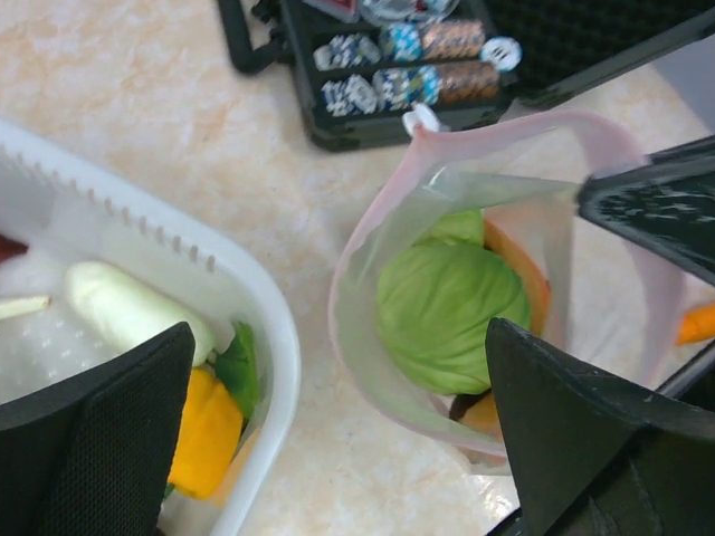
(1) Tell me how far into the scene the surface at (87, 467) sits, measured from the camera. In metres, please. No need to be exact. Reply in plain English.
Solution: Approximately 0.08 m.
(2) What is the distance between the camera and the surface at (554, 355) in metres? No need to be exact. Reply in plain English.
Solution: Somewhere near 0.11 m.
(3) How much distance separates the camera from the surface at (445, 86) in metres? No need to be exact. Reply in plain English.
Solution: Its depth is about 0.47 m.
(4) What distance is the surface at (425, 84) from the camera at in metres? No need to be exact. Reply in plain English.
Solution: Its depth is about 0.46 m.
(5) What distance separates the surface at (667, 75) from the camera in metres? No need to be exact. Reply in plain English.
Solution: Depth: 0.63 m.
